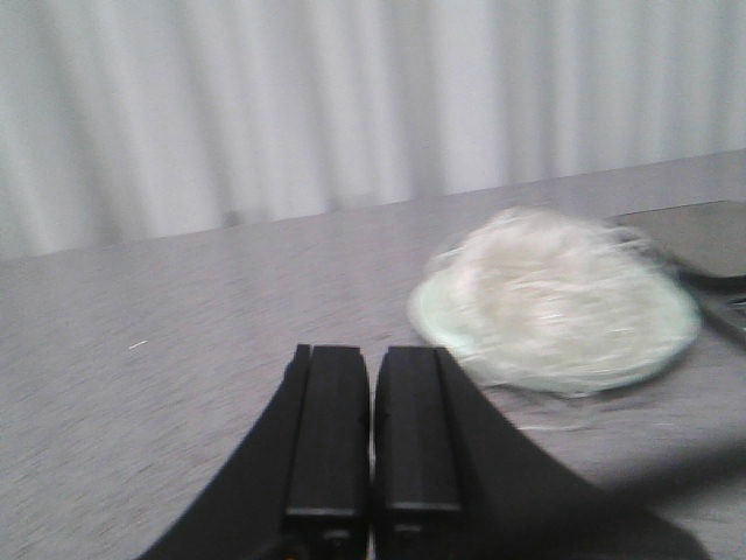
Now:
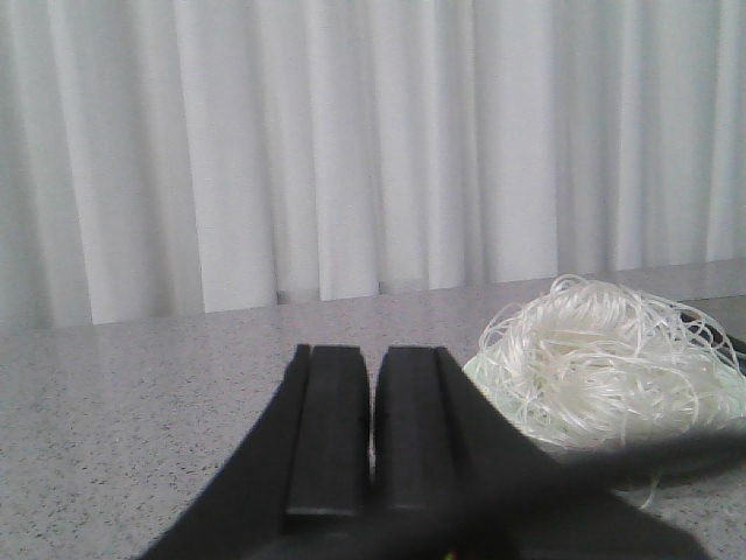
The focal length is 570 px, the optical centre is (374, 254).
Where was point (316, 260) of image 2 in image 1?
[267, 179]
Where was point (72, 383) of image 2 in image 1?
[29, 319]
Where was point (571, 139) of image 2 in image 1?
[521, 44]
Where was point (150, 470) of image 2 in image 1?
[124, 408]
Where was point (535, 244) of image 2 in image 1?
[484, 154]
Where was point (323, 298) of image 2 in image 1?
[275, 217]
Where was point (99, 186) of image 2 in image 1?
[27, 108]
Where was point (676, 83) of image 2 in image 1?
out of view
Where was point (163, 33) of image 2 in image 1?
out of view
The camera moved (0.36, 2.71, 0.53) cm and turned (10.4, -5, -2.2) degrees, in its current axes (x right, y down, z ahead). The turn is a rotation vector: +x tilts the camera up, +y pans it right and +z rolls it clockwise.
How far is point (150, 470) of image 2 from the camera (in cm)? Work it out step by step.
Same point in image 1: (124, 408)
Lens distortion: small
Without the rotation = (124, 408) rotated by (-10.4, 5, 2.2) degrees = (159, 509)
Disparity in y = 509 - 470 = 39 px
Pixels from centre = 509 - 254 = 255 px
Depth = (focal length × move down - pixels from centre × move ahead) / disparity = (570 × 2.71 - 255 × 0.53) / 39 = (1544.7 - 135.15) / 39 = 1409.55 / 39 = 36.1 cm
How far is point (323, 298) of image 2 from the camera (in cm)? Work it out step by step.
Same point in image 1: (275, 217)
Lens distortion: small
Without the rotation = (275, 217) rotated by (-10.4, 5, 2.2) degrees = (325, 318)
Disparity in y = 318 - 298 = 20 px
Pixels from centre = 318 - 254 = 64 px
Depth = (focal length × move down - pixels from centre × move ahead) / disparity = (570 × 2.71 - 64 × 0.53) / 20 = (1544.7 - 33.92) / 20 = 1510.78 / 20 = 75.5 cm
